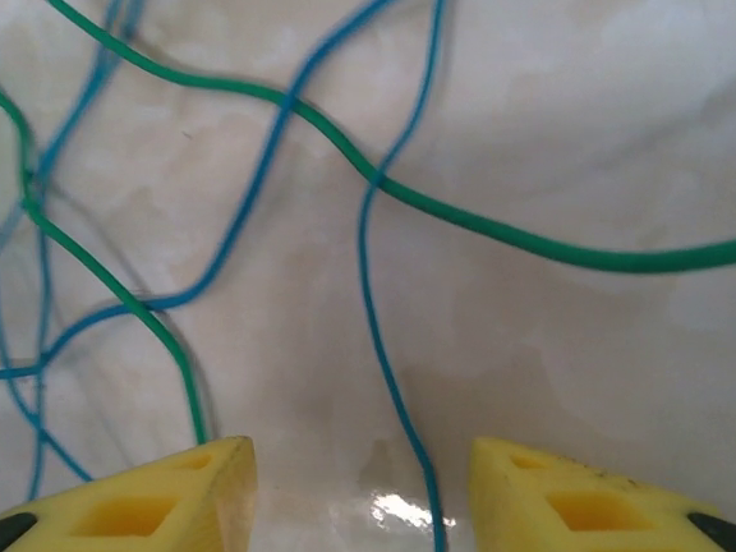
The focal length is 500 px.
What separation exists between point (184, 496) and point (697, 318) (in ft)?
0.286

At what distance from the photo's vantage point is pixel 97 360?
0.462 feet

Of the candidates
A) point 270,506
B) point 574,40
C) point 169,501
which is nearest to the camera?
point 169,501

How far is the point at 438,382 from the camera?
0.342 ft

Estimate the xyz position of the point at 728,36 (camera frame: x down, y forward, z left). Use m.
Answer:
(-0.040, 0.084, -0.060)

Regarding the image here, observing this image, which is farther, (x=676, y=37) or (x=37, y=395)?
(x=37, y=395)

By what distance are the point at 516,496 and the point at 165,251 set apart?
0.102 metres

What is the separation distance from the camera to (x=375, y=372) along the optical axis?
0.109 meters

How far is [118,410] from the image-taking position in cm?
13.8

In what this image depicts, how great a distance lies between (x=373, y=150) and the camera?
10.8cm

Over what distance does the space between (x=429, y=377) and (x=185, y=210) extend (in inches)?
2.91

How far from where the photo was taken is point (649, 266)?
0.089 m

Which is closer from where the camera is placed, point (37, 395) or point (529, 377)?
point (529, 377)

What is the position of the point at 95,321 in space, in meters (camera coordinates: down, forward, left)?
(0.013, 0.141, 0.077)

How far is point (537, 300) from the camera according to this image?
0.317 feet

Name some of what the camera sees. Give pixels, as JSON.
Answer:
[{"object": "blue cable", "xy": [372, 304]}]

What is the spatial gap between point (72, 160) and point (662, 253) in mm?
150

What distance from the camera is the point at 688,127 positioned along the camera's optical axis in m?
0.086
